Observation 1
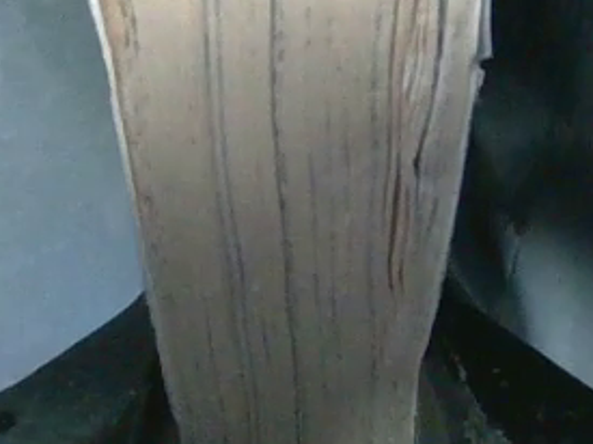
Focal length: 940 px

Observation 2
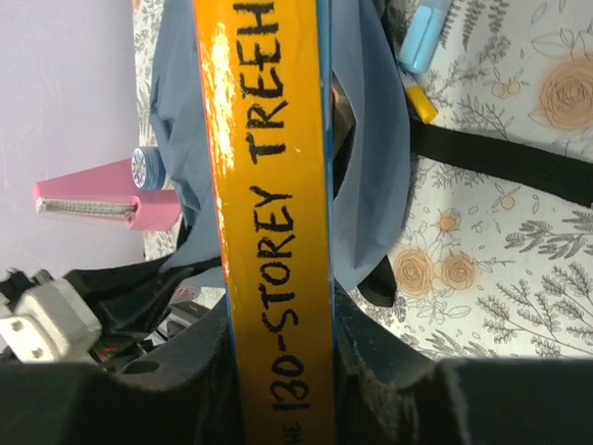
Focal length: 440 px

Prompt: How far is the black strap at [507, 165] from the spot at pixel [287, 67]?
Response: 0.272 meters

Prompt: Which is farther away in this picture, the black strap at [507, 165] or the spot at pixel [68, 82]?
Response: the spot at pixel [68, 82]

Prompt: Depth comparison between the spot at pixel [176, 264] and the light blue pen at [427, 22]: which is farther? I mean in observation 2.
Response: the spot at pixel [176, 264]

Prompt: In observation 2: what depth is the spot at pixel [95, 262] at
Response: 0.883 meters

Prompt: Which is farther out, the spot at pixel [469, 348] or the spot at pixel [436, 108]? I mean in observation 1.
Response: the spot at pixel [469, 348]

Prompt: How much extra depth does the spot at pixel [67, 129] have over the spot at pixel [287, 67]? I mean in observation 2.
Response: 0.763 meters

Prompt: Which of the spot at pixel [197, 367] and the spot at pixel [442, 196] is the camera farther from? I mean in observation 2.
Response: the spot at pixel [442, 196]

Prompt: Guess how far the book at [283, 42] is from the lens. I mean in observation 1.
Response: 0.067 meters

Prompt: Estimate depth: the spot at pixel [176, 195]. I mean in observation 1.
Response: 0.073 meters

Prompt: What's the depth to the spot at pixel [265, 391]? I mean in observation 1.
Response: 0.084 meters

